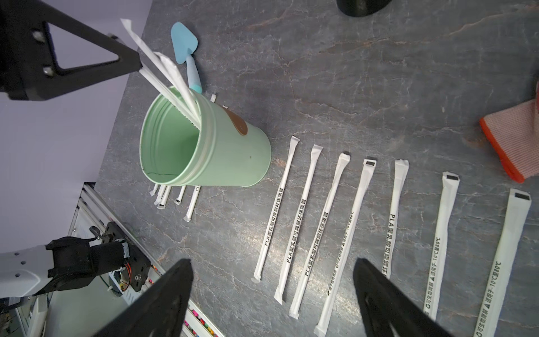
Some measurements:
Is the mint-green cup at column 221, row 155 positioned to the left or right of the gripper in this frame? Left.
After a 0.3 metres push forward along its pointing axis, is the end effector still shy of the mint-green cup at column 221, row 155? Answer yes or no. No.
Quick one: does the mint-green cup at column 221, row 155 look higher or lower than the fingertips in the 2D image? Higher.
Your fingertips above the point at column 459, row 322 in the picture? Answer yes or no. Yes.
